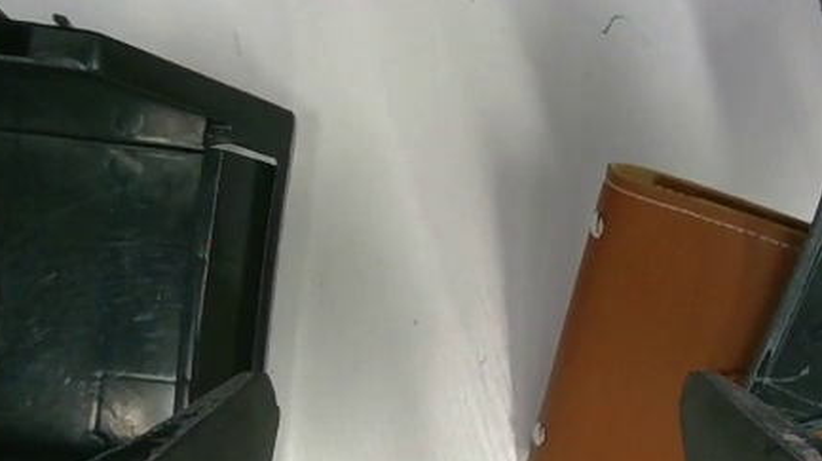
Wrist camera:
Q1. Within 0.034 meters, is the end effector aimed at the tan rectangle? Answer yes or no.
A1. No.

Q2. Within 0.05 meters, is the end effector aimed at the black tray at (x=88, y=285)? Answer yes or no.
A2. No.

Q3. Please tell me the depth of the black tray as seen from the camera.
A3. From the lens, the black tray is about 0.245 meters away.

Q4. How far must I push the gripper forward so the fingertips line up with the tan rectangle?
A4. The forward offset of the tan rectangle from the gripper's fingertips along the approach axis is 0.047 meters.

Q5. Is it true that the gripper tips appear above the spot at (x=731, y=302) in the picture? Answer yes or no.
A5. No.

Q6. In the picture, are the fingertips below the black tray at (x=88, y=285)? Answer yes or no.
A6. Yes.

